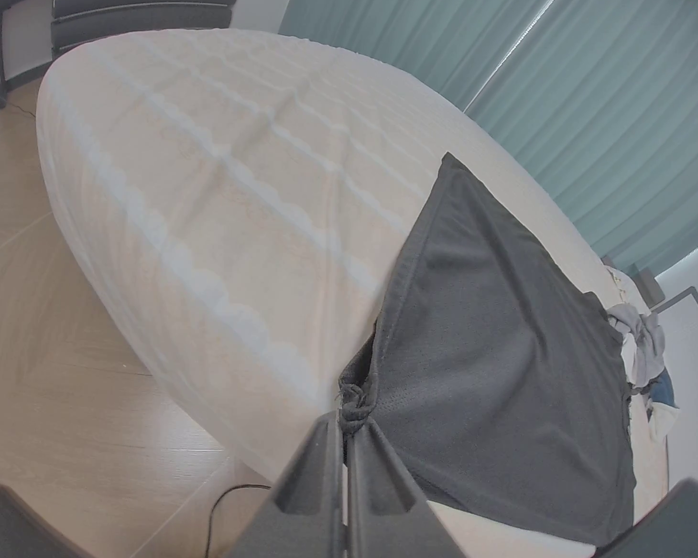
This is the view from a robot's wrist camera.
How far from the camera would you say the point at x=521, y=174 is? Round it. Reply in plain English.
The range from the camera to the point at x=521, y=174 is 33 inches.
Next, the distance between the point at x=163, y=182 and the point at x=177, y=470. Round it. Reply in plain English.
Taking depth into account, the point at x=163, y=182 and the point at x=177, y=470 are 19 inches apart.
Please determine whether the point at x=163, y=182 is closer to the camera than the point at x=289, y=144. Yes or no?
yes
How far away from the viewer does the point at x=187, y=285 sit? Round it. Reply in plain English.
The estimated depth of the point at x=187, y=285 from the camera is 5 inches.
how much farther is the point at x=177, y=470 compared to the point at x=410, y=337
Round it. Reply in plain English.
The front-to-back separation from the point at x=410, y=337 back to the point at x=177, y=470 is 7 inches.
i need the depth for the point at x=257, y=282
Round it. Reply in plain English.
From where the picture was taken, the point at x=257, y=282 is about 5 inches away.
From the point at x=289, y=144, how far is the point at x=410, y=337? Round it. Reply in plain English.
distance from the point at x=289, y=144 to the point at x=410, y=337 is roughly 8 inches
